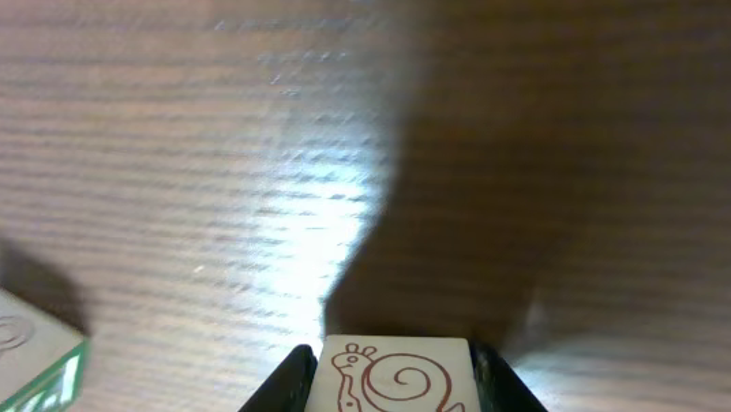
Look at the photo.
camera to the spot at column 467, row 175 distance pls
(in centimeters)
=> 7.9
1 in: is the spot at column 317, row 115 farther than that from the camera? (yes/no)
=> Yes.
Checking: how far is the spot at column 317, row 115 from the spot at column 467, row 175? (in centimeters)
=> 3.0
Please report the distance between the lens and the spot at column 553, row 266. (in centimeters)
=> 8.1
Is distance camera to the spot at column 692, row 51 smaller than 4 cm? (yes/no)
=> No.
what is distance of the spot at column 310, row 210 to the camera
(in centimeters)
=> 9.0
